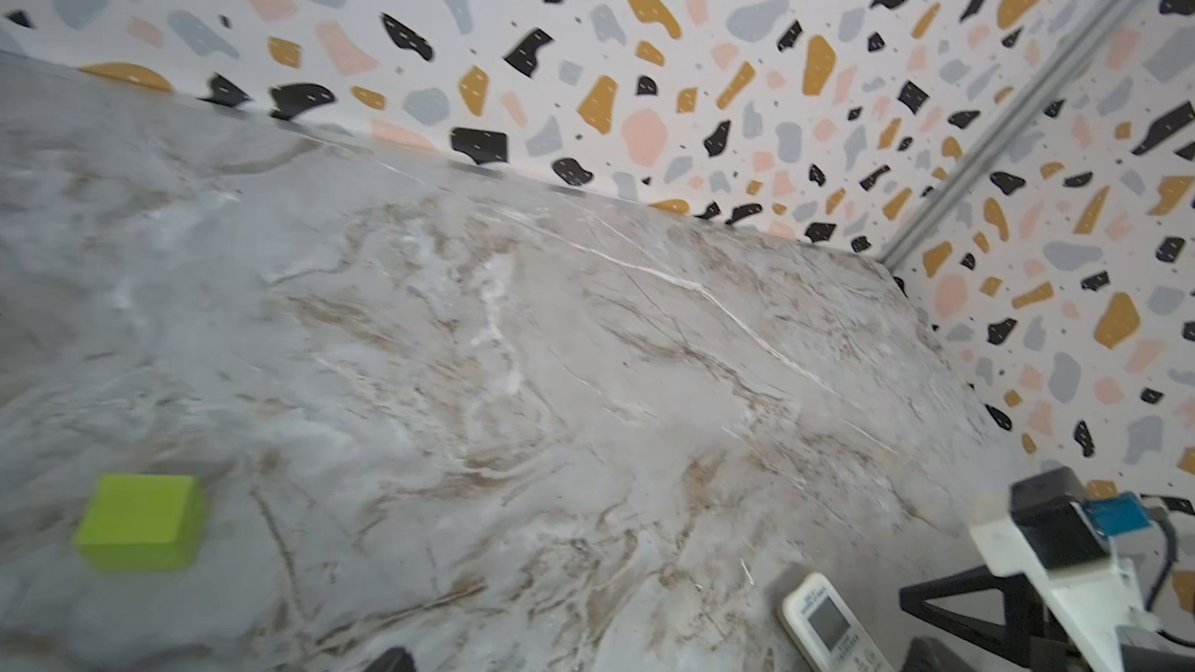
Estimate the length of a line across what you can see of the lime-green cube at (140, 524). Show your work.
Real size ≈ 4.0 cm
Endpoints: (140, 572), (142, 474)
Size in the image = sqrt((142 - 140)^2 + (572 - 474)^2) = 98 px
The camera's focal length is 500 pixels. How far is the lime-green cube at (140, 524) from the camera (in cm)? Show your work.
Distance from the camera = focal length * real size / size in the image = 500 * 4.0 / 98 = 20.4 cm
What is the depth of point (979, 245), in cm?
74.1
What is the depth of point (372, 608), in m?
0.249
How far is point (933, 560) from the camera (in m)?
0.450
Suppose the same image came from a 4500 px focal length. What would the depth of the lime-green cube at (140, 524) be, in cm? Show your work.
Distance from the camera = focal length * real size / size in the image = 4500 * 4.0 / 98 = 183.7 cm
